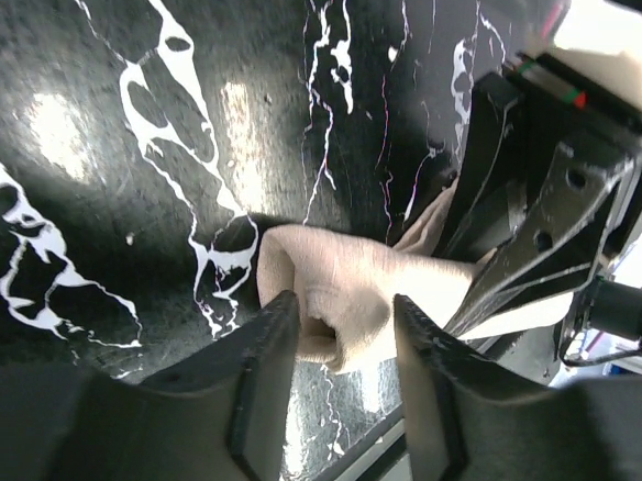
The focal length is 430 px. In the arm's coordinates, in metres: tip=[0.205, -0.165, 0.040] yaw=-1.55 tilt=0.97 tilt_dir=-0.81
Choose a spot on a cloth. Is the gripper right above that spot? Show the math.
Cloth: at (345, 278)
Spot straight below the gripper: (324, 293)
Gap right in the image ≈ 0.010 m
Gap up in the image ≈ 0.004 m
Image right, in the arm's axes = (cos(yaw), sin(yaw)) = (cos(-1.55), sin(-1.55)) = (0.021, -1.000)
Image up, in the arm's axes = (-sin(yaw), cos(yaw)) = (1.000, 0.021)
Move = gap right × image right + gap up × image up = 0.010 × (0.021, -1.000) + 0.004 × (1.000, 0.021) = (0.004, -0.010) m
Goal = tip + move = (0.205, -0.165) + (0.004, -0.010) = (0.209, -0.175) m
Distance to move = √(0.004² + (-0.010)²) = 0.011 m
Lined up (within 0.02 m)? 0.011 < 0.02, so yes
